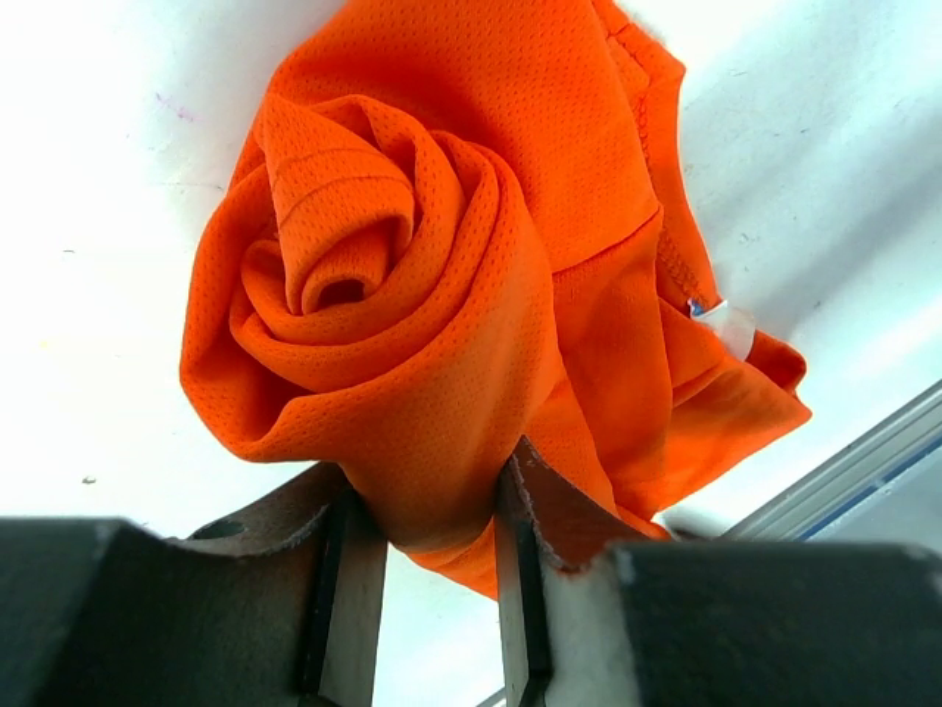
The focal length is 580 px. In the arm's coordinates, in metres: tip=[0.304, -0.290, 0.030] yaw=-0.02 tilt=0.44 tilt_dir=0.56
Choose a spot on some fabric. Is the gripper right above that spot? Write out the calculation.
Fabric: pixel (452, 264)
Where the gripper would land: (420, 375)
Error right in the picture ≈ -0.007 m (measured in the arm's xy plane; from this camera angle, the point appears right of the landing spot)
Error up in the picture ≈ 0.061 m
Picture right, in the arm's axes = (cos(yaw), sin(yaw)) = (cos(-0.02), sin(-0.02)) = (1.000, -0.020)
Picture up, in the arm's axes = (-sin(yaw), cos(yaw)) = (0.020, 1.000)
Move = error right × picture right + error up × picture up = -0.007 × (1.000, -0.020) + 0.061 × (0.020, 1.000) = (-0.006, 0.061) m
New position = tip + move = (0.304, -0.290) + (-0.006, 0.061) = (0.298, -0.229) m
Distance to move = √((-0.006)² + 0.061²) = 0.061 m
Lined up (within 0.02 m)? 0.061 ≥ 0.02, so no
